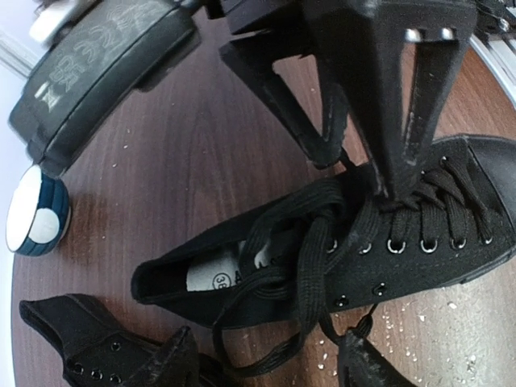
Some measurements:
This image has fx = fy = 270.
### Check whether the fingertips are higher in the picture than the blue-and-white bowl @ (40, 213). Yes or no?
No.

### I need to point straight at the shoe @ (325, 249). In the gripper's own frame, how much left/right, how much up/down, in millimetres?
Right 22mm, then up 27mm.

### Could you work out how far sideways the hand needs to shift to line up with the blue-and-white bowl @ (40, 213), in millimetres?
Left 243mm.

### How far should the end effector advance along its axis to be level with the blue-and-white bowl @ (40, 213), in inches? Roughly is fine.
5in.

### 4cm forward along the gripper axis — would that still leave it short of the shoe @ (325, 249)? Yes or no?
No.

